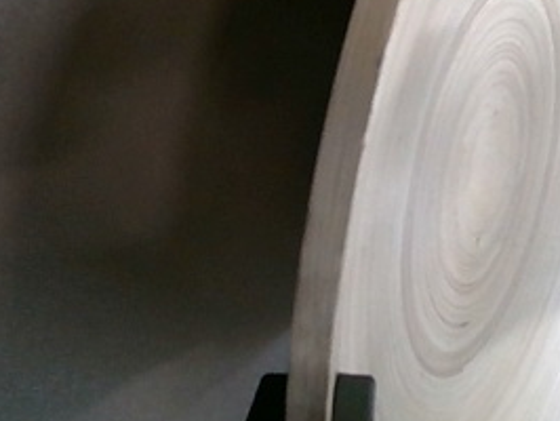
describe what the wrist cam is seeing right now A pale, curved-edged piece with a wood-like pattern of oval rings fills the right side of the view. The left side is a dark, blurry grey-brown area with soft shadows. Two dark gripper tips show at the bottom, one on each side of the pale piece's rim.
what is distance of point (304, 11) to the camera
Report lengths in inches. It's 7.2 in away.
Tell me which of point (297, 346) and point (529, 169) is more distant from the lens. That would be point (529, 169).
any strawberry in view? No, there's no strawberry in view.
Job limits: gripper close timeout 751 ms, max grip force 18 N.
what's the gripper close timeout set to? 751 ms
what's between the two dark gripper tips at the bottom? the rim of the pale ringed piece
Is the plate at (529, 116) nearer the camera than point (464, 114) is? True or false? False
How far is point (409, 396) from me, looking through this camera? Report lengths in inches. It's about 9.8 in away.
